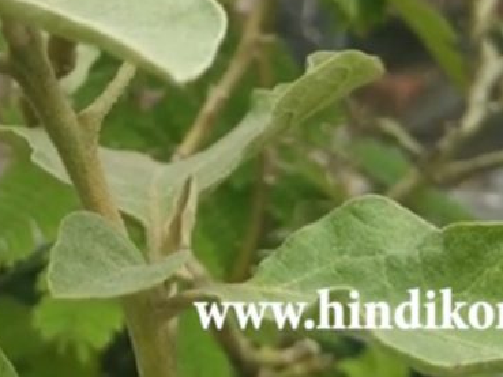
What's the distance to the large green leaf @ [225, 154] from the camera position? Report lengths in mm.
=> Estimated at 577 mm.
